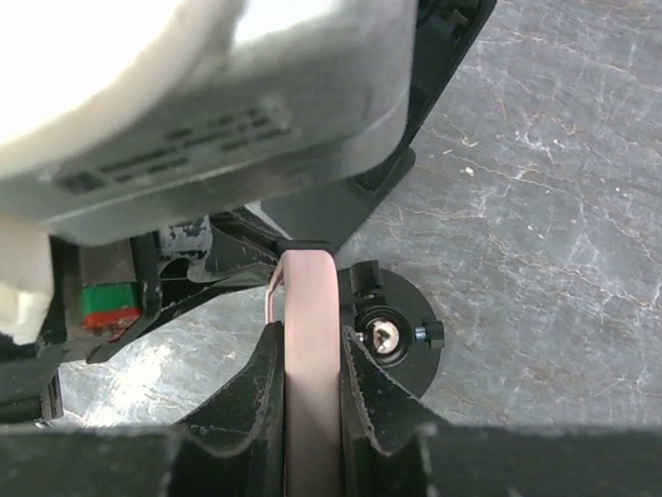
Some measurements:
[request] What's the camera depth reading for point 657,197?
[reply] 0.387 meters
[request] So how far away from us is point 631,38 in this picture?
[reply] 0.413 meters
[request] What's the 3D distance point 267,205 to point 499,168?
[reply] 0.185 meters
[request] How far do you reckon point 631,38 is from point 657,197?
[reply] 0.137 meters
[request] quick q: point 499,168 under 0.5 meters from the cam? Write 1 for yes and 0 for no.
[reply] 1
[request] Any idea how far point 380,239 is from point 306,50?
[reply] 0.336 meters
